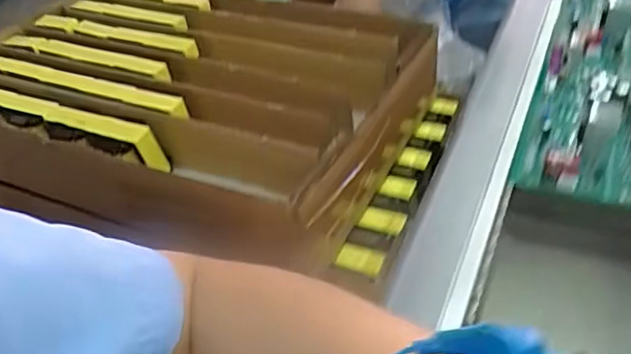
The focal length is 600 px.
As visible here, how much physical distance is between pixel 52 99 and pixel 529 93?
372mm

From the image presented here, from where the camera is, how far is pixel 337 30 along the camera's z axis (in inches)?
19.34

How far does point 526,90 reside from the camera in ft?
1.554

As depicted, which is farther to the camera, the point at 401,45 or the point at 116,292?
the point at 401,45

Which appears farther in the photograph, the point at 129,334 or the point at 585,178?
the point at 585,178

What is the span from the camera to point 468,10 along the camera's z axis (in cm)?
101.5

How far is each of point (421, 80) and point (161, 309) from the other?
12.33 inches

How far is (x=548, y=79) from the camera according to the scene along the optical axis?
498 millimetres

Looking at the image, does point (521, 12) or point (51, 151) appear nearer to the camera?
point (51, 151)

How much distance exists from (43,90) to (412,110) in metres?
0.299

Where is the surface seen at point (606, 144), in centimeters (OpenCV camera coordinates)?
(20.5, -2.3, 41.3)

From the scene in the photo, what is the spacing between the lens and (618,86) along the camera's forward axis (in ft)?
1.522

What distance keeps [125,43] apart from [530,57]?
1.144ft

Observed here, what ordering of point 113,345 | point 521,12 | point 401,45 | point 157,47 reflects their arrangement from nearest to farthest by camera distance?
point 113,345
point 401,45
point 157,47
point 521,12

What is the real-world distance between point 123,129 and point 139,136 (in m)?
0.014

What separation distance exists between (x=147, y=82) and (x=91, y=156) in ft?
0.282

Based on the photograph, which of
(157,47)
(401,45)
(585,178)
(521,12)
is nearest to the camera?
(585,178)

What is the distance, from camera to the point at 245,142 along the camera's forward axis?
396 mm

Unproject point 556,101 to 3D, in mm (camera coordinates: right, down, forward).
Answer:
(196, -61, 480)

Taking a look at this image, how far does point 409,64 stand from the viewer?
0.442 m

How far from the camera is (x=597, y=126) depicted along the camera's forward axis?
0.415 meters

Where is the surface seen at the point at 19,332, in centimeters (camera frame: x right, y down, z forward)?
(-10.7, 5.7, 22.3)

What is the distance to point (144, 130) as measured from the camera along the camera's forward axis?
418 mm
